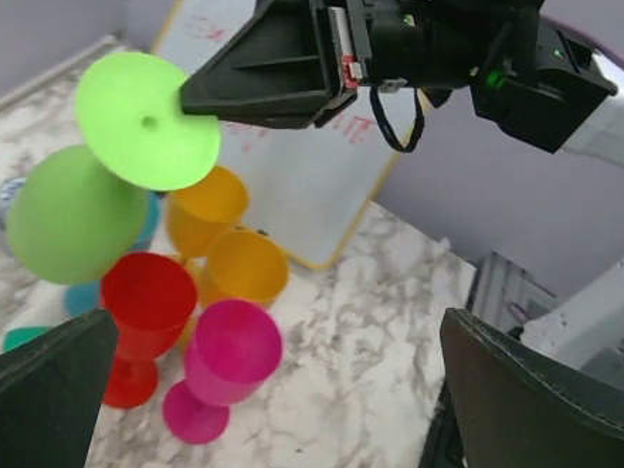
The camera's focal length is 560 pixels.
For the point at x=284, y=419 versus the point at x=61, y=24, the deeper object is the point at x=61, y=24.
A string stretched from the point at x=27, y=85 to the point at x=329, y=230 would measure 483 mm.
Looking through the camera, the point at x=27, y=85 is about 795 mm away.
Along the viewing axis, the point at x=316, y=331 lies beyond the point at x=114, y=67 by 456 mm.
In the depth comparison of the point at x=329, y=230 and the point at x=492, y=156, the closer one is the point at x=329, y=230.
